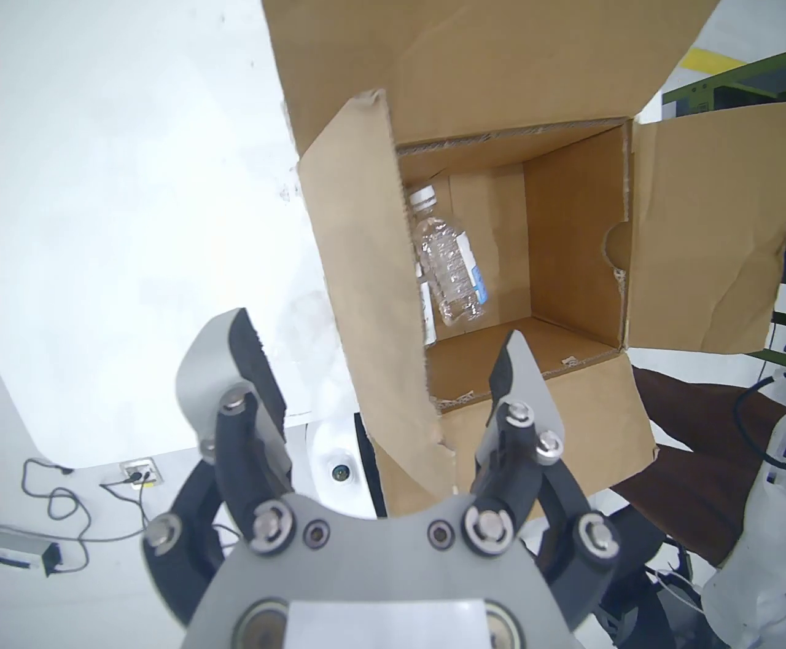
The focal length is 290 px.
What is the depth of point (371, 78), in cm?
16.3
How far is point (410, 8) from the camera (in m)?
0.138
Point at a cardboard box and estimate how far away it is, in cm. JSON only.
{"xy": [610, 235], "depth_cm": 30.5}
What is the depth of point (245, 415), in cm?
8.5
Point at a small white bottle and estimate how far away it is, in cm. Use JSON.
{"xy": [451, 271], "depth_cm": 36.0}
